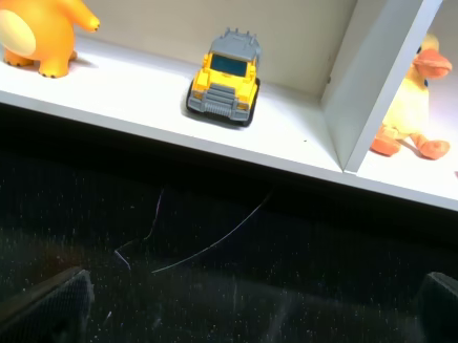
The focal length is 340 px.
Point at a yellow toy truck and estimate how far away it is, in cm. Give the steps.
Location: (226, 83)
Opposite edges: (217, 115), (241, 33)
Size in the image = √((241 - 217)² + (115 - 33)²) = 85 px
Real size ≈ 7.5 cm
Depth = focal length · real size / size in the image = 340 · 7.5 / 85 = 30.0 cm
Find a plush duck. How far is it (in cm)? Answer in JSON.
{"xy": [406, 120], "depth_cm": 34.2}
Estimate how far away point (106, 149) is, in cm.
41.5
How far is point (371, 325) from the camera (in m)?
0.287
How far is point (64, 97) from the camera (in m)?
0.296
